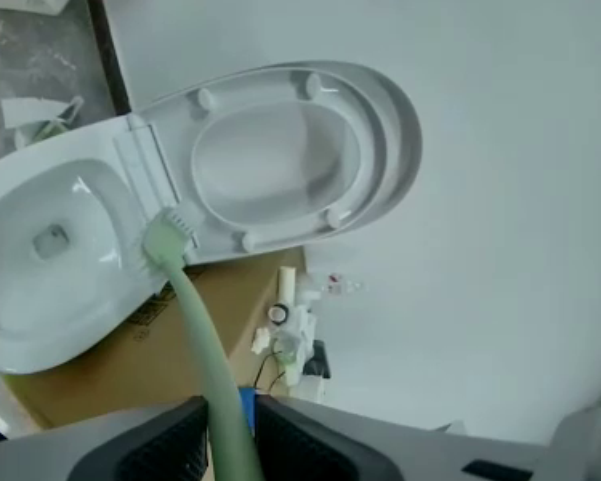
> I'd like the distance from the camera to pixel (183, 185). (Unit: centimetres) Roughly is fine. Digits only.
52
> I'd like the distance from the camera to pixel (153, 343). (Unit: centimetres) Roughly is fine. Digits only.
38
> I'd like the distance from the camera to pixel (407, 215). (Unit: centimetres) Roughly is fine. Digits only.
75
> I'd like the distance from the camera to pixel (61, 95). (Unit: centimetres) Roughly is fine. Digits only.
58
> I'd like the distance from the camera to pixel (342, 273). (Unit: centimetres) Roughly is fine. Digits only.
84
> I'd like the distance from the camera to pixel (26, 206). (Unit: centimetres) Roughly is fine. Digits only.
32
